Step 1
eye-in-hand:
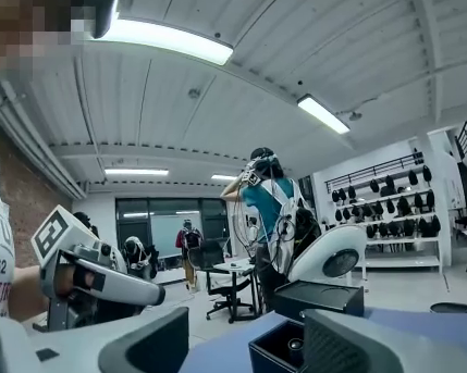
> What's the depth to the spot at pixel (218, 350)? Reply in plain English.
The spot at pixel (218, 350) appears at a camera distance of 0.27 meters.
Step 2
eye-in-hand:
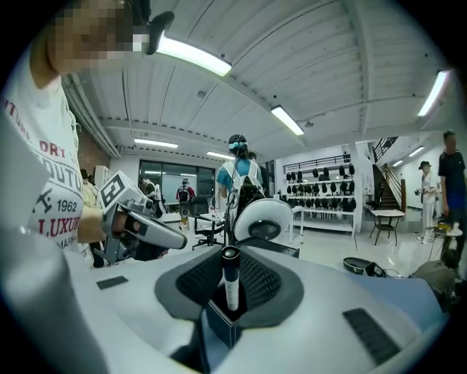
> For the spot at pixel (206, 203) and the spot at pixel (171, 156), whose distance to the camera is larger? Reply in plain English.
From the camera's viewpoint, the farther of the spot at pixel (206, 203) and the spot at pixel (171, 156) is the spot at pixel (171, 156).
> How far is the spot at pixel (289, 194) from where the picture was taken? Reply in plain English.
The depth of the spot at pixel (289, 194) is 3.30 meters.
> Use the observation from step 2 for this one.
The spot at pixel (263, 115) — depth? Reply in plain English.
Along the camera's viewing axis, the spot at pixel (263, 115) is 2.08 meters out.
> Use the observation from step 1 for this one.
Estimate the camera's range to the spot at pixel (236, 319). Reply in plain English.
Seen from the camera, the spot at pixel (236, 319) lies at a depth of 1.48 meters.
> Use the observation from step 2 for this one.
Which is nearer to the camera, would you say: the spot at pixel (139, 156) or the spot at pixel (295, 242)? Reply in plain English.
The nearer to the camera, of the spot at pixel (139, 156) and the spot at pixel (295, 242), is the spot at pixel (295, 242).
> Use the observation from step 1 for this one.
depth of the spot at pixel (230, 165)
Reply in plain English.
The spot at pixel (230, 165) sits 3.48 meters from the camera.
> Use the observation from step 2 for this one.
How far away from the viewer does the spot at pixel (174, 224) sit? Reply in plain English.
The camera is separated from the spot at pixel (174, 224) by 3.37 meters.
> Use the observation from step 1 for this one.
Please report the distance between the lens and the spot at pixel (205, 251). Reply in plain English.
The spot at pixel (205, 251) is at a depth of 2.19 meters.
